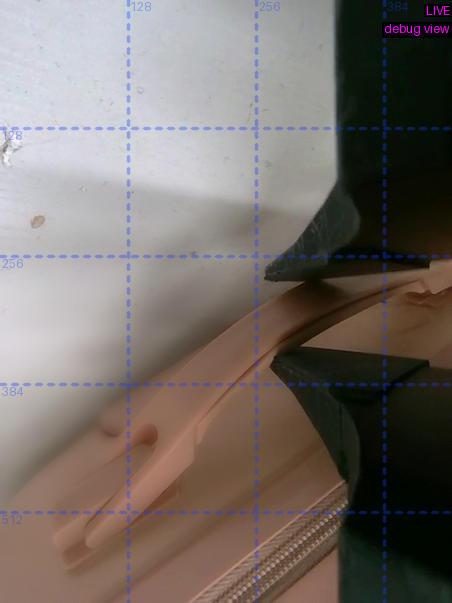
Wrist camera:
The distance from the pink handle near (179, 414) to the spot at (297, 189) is 12.8cm.
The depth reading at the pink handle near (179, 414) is 13.1cm.
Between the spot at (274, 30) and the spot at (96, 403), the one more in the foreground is the spot at (274, 30).
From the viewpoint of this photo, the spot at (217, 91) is 14.7cm away.
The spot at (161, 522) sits 13.3cm from the camera.
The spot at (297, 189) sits 19.4cm from the camera.
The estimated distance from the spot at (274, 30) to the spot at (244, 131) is 3.9cm.
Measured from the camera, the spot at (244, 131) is 16.2cm away.
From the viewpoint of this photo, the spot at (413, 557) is 3.6cm away.
